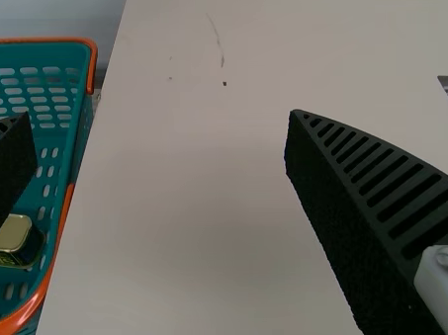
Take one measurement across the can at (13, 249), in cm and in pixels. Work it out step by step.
Real size ≈ 6.9 cm
Endpoints: (2, 266), (32, 222)
Apparent size = √((32 - 2)² + (266 - 222)²) = 53 px
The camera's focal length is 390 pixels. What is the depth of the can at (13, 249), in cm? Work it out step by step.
Distance = focal length × real size / apparent size = 390 × 6.9 / 53 = 50.8 cm
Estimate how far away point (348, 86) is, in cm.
40.6
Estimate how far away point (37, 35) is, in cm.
71.0
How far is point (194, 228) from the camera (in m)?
0.302
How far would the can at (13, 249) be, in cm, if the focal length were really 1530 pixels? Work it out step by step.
Distance = focal length × real size / apparent size = 1530 × 6.9 / 53 = 199.2 cm
